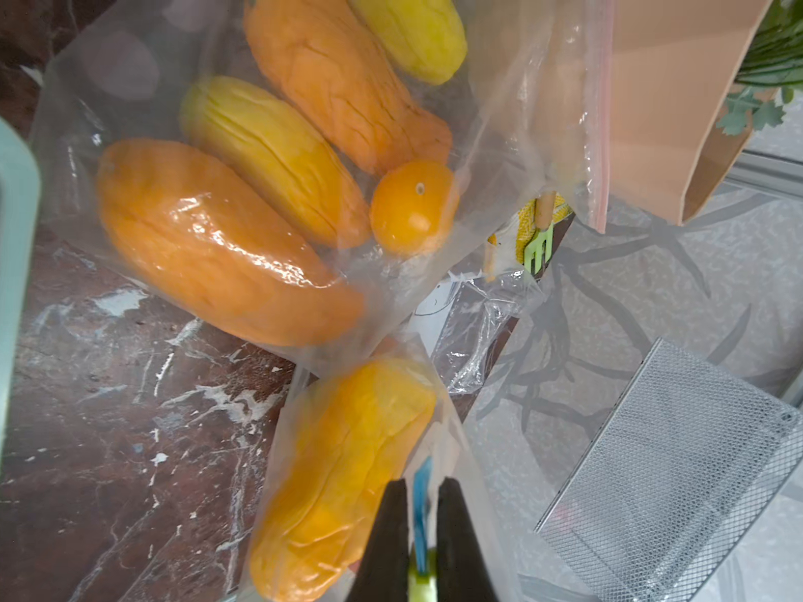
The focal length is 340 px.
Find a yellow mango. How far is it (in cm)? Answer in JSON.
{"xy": [245, 125], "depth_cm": 15.6}
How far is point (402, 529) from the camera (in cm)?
7.5
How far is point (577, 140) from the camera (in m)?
0.215
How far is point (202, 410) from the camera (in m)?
0.256
